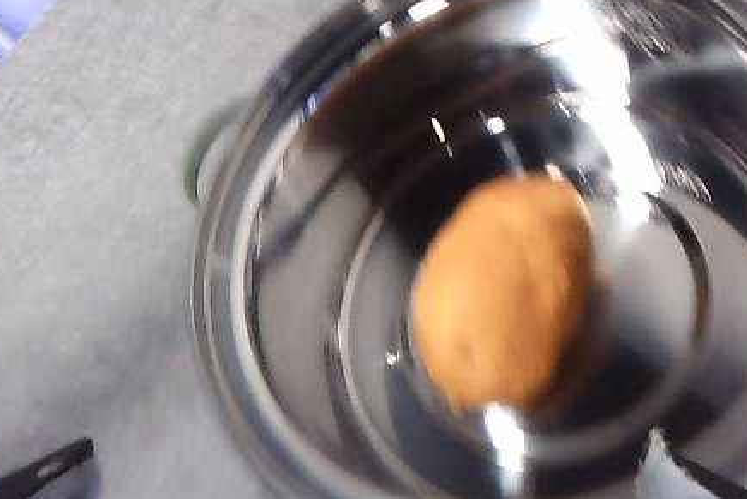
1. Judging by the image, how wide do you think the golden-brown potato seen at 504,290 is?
Around 0.066 m, I'd say.
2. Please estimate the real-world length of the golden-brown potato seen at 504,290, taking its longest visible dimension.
My estimate is 0.094 m.
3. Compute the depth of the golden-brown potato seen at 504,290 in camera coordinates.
Looks like 0.277 m.
